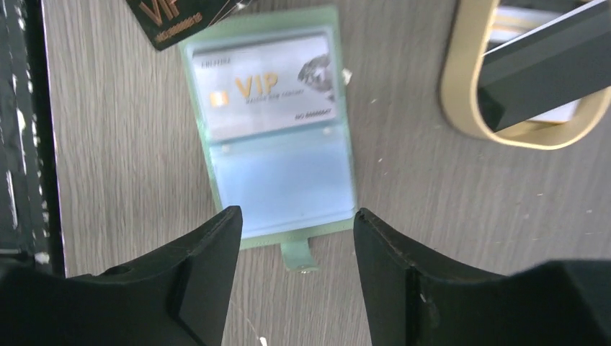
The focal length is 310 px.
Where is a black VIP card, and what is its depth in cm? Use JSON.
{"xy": [171, 18], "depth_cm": 12.2}
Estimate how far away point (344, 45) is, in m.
0.214
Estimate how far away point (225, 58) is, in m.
0.198
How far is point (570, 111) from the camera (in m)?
0.217
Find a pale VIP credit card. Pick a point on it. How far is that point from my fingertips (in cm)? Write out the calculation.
Where the fingertips would meet: at (295, 214), depth ≈ 14.9 cm
Pale VIP credit card: at (266, 82), depth ≈ 20.2 cm
Forward = object depth - fingertip depth = 20.2 - 14.9 = 5.3 cm
Right of the fingertips ≈ -2.0 cm
Down from the fingertips ≈ -7.9 cm
Distance = √(forward² + right² + down²) = √(5.3² + (-2.0)² + (-7.9)²) = 9.7 cm
